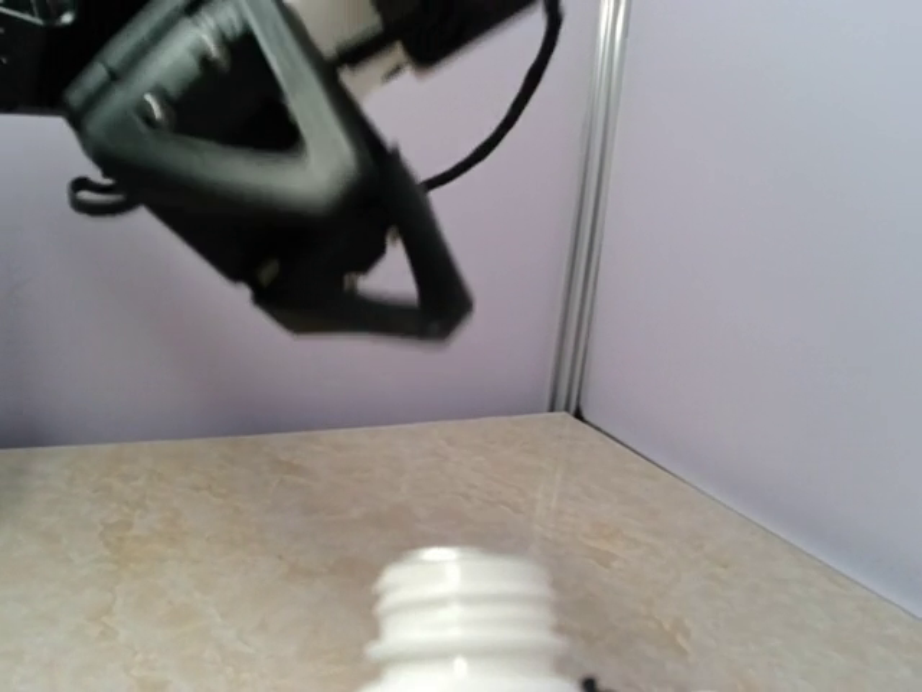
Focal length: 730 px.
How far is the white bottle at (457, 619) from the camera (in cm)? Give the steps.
Physical size ~ 2.0 cm
Opposite edges: (379, 619), (555, 619)
Apparent size = 555 - 379 = 176 px
Distance = focal length * physical size / apparent size = 730 * 2.0 / 176 = 8.3 cm
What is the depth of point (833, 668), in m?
0.466
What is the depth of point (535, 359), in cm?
100.8
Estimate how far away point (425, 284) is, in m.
0.202
